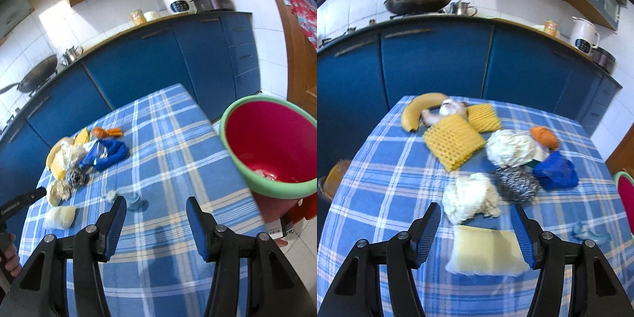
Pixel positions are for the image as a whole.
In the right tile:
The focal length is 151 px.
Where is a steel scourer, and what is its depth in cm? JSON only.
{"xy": [517, 185], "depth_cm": 17.3}
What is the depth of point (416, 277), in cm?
11.8
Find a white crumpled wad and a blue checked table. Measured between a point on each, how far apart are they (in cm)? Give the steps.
White crumpled wad: at (471, 197), depth ≈ 14.6 cm
Blue checked table: at (383, 195), depth ≈ 17.3 cm
Offset across the image ≈ 12.1 cm
Depth offset = 17.3 - 14.6 = 2.7 cm
Distance = √(offset across the image² + depth offset²) = √(12.1² + 2.7²) = 12.4 cm
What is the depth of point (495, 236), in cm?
14.6
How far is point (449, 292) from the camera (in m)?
0.113
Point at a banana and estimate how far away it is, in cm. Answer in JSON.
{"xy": [417, 109], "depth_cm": 26.7}
